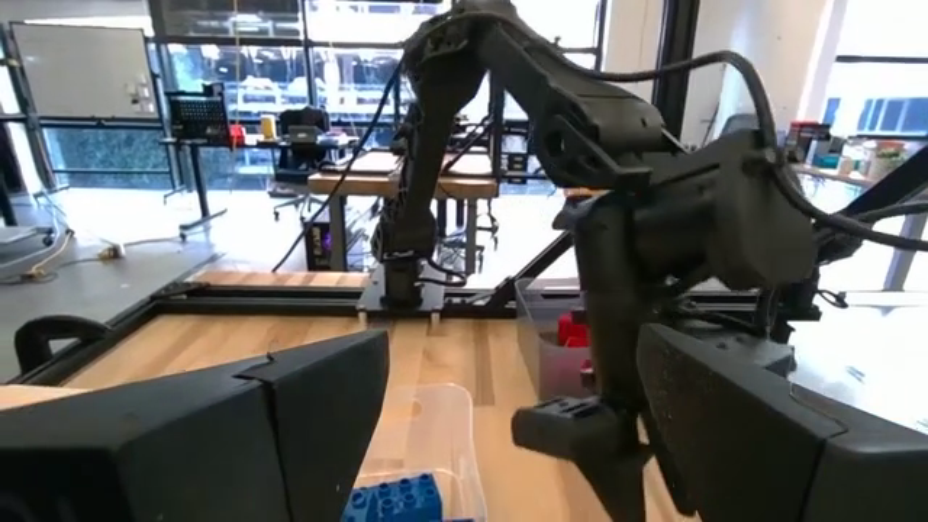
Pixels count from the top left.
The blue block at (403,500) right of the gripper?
Nope

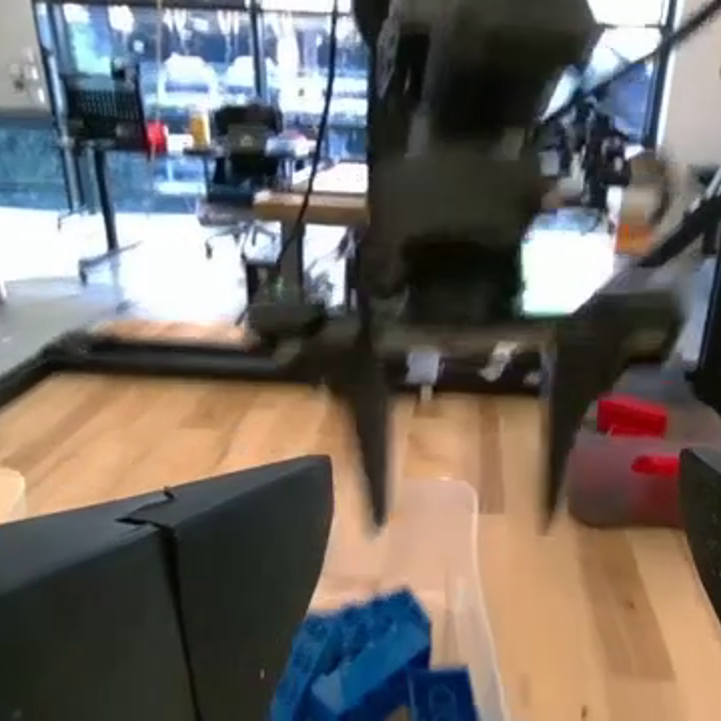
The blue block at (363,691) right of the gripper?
Nope

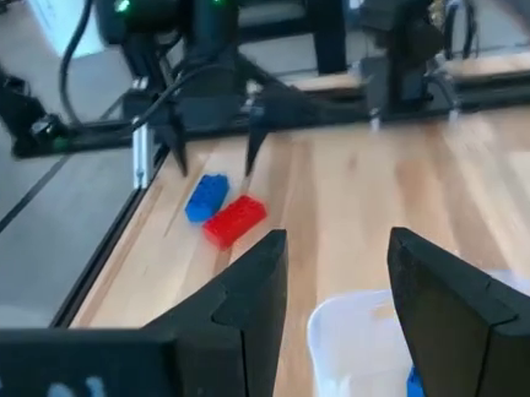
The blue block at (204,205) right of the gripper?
Nope

